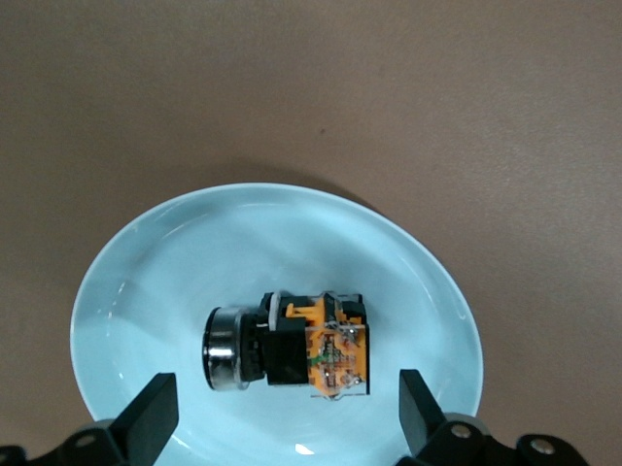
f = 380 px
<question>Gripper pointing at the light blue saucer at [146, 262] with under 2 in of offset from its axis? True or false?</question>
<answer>False</answer>
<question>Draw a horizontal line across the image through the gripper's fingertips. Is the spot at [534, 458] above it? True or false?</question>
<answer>False.</answer>
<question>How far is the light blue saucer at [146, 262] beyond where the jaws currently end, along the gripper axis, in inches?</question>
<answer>Close to 0.5 in.</answer>
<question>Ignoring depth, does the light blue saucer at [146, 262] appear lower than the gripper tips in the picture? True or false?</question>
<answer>False.</answer>
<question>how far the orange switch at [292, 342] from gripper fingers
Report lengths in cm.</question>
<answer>Close to 2.6 cm.</answer>
